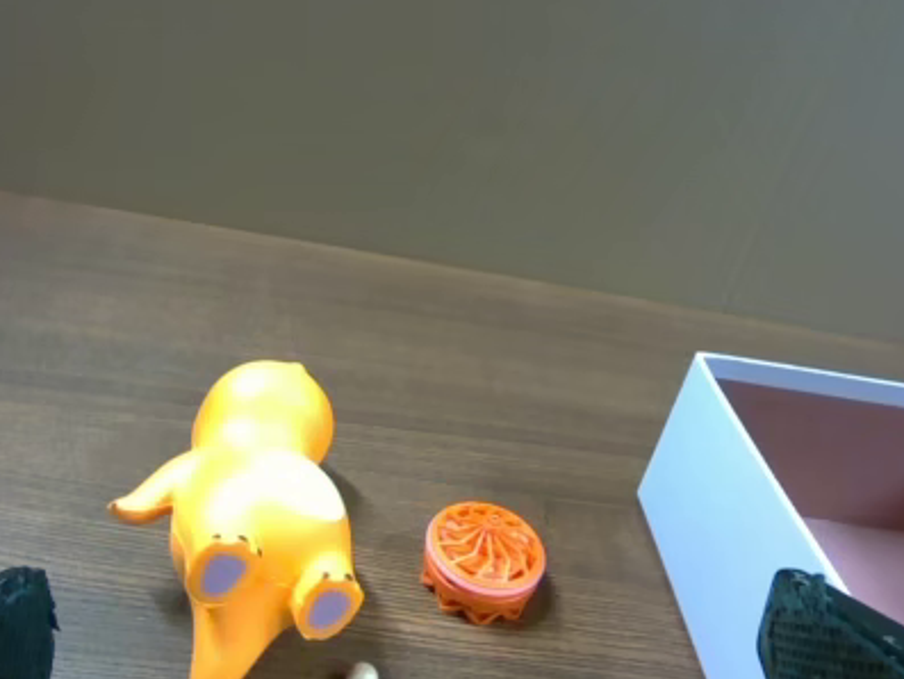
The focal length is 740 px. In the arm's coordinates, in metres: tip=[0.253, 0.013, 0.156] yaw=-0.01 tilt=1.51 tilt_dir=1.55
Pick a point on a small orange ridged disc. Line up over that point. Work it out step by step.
Small orange ridged disc: at (483, 573)
Going straight down, the gripper lands: below the picture
Offset right in the picture ≈ 0.056 m
Offset up in the picture ≈ 0.152 m
Picture right, in the arm's axes = (cos(yaw), sin(yaw)) = (cos(-0.01), sin(-0.01)) = (1.000, -0.010)
Picture up, in the arm's axes = (-sin(yaw), cos(yaw)) = (0.010, 1.000)
Move = offset right · picture right + offset up · picture up = 0.056 · (1.000, -0.010) + 0.152 · (0.010, 1.000) = (0.058, 0.151) m
New position = tip + move = (0.253, 0.013) + (0.058, 0.151) = (0.311, 0.164) m
Length of the move = √(0.058² + 0.151²) = 0.162 m
Already lined up (within 0.02 m)? 0.162 ≥ 0.02, so no
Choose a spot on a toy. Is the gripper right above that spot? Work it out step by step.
Toy: at (244, 491)
Going straight down, the gripper lands: below the picture
Offset right in the picture ≈ -0.039 m
Offset up in the picture ≈ 0.128 m
Picture right, in the arm's axes = (cos(yaw), sin(yaw)) = (cos(-0.01), sin(-0.01)) = (1.000, -0.010)
Picture up, in the arm's axes = (-sin(yaw), cos(yaw)) = (0.010, 1.000)
Move = offset right · picture right + offset up · picture up = -0.039 · (1.000, -0.010) + 0.128 · (0.010, 1.000) = (-0.038, 0.128) m
New position = tip + move = (0.253, 0.013) + (-0.038, 0.128) = (0.215, 0.141) m
Length of the move = √((-0.038)² + 0.128²) = 0.134 m
Lined up (within 0.02 m)? 0.134 ≥ 0.02, so no
